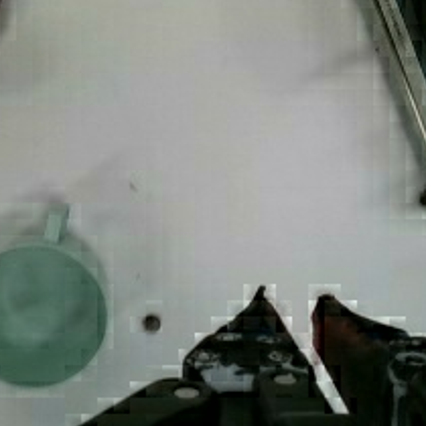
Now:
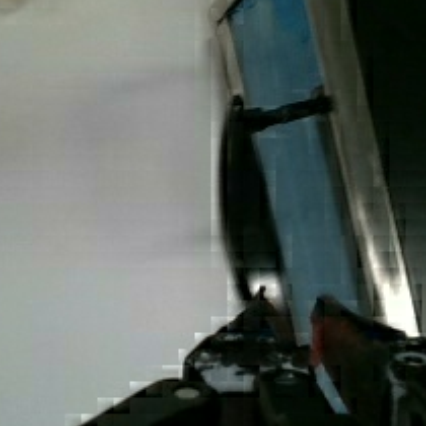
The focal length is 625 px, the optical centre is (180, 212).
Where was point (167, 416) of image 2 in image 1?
on the gripper
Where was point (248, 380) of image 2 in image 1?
on the gripper
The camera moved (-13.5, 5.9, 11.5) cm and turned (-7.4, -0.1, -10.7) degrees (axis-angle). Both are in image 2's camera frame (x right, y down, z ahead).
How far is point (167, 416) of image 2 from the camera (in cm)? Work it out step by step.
Match in image 1: it moves with the camera, so can't triangulate
Estimated depth: about 10.7 cm
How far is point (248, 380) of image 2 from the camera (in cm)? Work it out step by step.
Match in image 1: it moves with the camera, so can't triangulate
Estimated depth: about 11.9 cm
